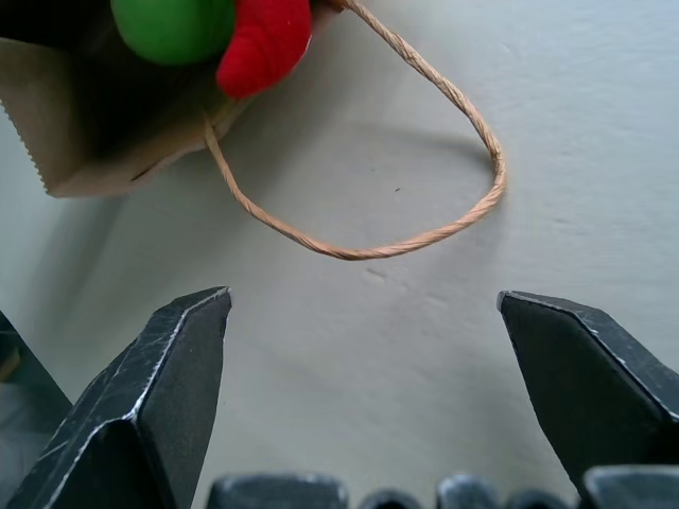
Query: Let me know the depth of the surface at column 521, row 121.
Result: 12.4 cm.
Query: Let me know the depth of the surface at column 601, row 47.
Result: 11.7 cm.
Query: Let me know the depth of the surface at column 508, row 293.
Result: 10.0 cm.
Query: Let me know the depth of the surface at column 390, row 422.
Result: 12.5 cm.
